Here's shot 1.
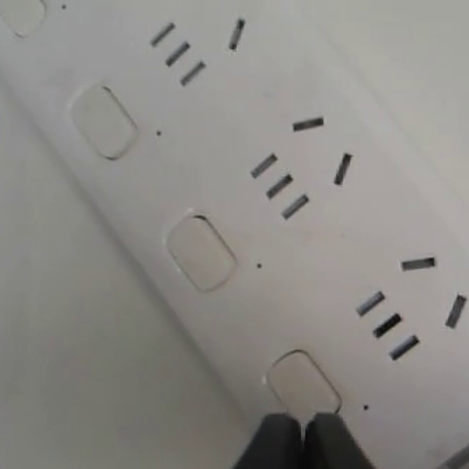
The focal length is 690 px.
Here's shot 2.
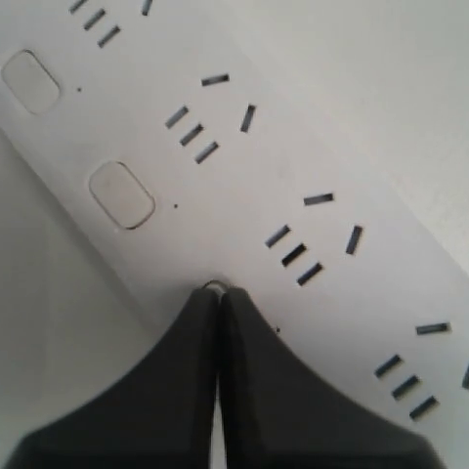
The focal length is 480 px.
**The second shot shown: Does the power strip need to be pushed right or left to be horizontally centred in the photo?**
right

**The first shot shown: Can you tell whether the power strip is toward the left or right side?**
right

